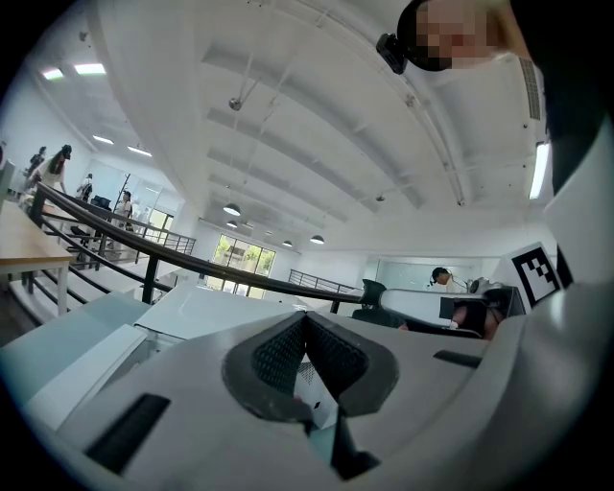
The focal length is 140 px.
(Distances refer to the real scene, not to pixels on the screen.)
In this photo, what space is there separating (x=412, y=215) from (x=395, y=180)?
5.623ft

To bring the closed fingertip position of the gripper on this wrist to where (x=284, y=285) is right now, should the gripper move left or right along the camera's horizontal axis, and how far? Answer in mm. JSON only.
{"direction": "left", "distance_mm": 164}

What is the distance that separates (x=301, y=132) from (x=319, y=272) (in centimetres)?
467.6

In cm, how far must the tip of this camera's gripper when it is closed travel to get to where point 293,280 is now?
615.0

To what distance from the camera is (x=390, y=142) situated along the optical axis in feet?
7.056

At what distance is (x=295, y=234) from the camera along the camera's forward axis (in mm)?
6535

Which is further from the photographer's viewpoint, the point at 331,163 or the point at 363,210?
the point at 363,210

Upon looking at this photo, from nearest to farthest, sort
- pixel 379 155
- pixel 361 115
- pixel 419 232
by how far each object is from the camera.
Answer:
pixel 361 115 → pixel 379 155 → pixel 419 232

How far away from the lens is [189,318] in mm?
165

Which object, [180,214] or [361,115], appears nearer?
[361,115]

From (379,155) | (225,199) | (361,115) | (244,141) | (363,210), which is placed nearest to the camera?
(361,115)

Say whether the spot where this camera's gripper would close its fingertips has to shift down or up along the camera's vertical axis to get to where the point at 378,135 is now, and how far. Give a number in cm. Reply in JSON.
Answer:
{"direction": "up", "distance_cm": 201.9}

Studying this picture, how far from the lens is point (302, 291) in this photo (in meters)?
1.027

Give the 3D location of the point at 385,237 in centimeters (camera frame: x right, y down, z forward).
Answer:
(250.4, -19.0, 430.8)

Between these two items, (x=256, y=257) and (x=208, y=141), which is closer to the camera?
(x=208, y=141)

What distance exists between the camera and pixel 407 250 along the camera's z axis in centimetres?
371.6

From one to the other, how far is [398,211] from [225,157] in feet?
17.993

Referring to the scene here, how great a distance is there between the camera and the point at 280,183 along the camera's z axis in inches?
170.89

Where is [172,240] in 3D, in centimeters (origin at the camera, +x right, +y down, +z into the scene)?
(-438.1, -9.9, 371.4)

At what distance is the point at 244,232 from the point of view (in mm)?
5862

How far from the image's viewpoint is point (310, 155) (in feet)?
10.614

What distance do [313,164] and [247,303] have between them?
148.15 inches

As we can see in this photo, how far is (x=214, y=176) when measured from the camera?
4.297 meters

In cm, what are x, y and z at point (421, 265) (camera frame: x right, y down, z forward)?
(404.5, 77.5, 430.7)

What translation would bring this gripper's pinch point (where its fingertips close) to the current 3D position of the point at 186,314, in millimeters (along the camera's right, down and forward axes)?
(-194, 57, 63)

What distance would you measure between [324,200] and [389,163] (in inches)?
95.87

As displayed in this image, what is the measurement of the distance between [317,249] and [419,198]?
13.573 ft
